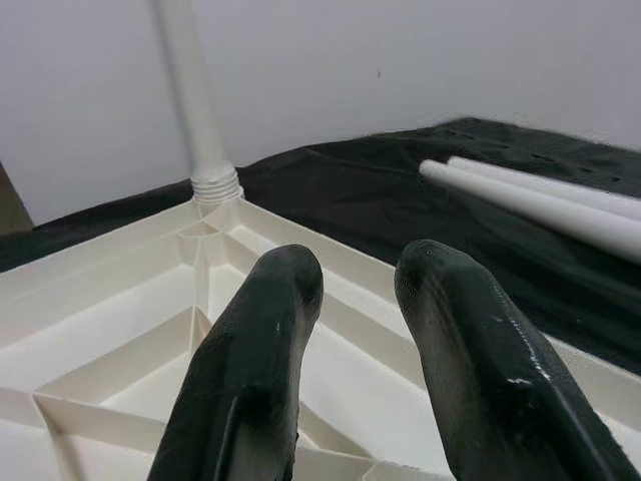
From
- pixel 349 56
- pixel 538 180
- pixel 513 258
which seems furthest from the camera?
pixel 349 56

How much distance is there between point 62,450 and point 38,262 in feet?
0.505

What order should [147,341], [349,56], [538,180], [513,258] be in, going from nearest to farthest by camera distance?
[147,341] < [513,258] < [538,180] < [349,56]

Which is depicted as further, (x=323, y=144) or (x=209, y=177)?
(x=323, y=144)

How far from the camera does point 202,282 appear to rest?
1.072 feet

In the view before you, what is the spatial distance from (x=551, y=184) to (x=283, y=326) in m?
0.430

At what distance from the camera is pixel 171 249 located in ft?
1.143

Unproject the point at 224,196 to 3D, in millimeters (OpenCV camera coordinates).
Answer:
(-92, -39, 389)

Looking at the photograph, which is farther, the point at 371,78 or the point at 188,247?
the point at 371,78

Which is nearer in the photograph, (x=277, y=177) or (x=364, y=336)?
(x=364, y=336)

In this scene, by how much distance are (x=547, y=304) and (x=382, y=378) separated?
13.8 centimetres

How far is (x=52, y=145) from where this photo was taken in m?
0.418

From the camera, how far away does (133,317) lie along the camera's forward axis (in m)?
0.296

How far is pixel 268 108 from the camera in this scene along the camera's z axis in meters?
0.510

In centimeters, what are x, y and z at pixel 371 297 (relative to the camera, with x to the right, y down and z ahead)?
(3.6, 4.2, 28.8)

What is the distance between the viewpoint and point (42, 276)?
297 mm

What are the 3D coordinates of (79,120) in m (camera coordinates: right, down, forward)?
(-0.250, -0.122, 0.419)

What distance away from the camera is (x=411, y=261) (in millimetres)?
90

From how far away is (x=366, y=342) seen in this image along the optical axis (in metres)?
0.263

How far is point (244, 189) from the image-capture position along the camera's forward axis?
46.2 centimetres

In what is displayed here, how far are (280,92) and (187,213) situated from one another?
0.218 m

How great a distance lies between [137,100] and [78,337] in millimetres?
267

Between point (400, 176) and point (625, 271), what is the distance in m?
0.243
